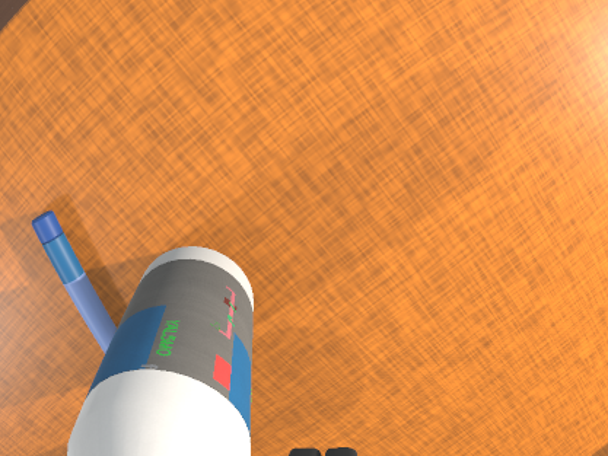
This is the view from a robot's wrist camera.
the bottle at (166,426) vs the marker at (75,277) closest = the bottle
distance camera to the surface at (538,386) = 11.0 inches
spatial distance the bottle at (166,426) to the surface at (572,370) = 10.2 inches
